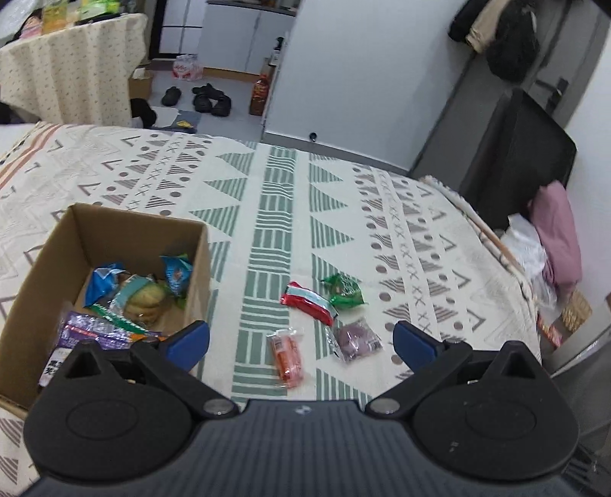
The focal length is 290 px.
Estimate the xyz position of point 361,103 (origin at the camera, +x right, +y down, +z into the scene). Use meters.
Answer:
(0.314, -0.794, 1.318)

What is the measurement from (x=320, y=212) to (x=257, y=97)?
149.4cm

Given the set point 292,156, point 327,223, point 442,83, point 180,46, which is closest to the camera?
point 327,223

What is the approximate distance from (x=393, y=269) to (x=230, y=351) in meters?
0.262

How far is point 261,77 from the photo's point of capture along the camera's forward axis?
1.566m

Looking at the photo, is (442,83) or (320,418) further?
(442,83)

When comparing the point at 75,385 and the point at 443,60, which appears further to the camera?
the point at 443,60

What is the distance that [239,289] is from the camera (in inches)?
12.58

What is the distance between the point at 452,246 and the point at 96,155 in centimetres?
70.5

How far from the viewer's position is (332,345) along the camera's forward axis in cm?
29.8

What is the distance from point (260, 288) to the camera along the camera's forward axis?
0.327m

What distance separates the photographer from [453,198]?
1.987ft

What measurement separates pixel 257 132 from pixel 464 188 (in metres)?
1.269

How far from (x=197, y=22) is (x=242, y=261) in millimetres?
3043

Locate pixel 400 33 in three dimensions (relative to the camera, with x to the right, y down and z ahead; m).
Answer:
(0.479, -1.072, 1.003)

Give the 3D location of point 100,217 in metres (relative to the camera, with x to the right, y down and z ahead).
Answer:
(-0.192, -0.035, 0.219)

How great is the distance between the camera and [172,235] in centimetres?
24.3

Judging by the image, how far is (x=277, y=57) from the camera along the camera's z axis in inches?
52.99

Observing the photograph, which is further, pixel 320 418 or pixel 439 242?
pixel 439 242

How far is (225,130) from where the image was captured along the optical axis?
147.5 centimetres

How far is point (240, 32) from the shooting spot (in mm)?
1829

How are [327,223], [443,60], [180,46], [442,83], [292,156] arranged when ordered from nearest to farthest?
[327,223] → [292,156] → [443,60] → [442,83] → [180,46]

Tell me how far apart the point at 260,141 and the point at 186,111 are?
568 millimetres
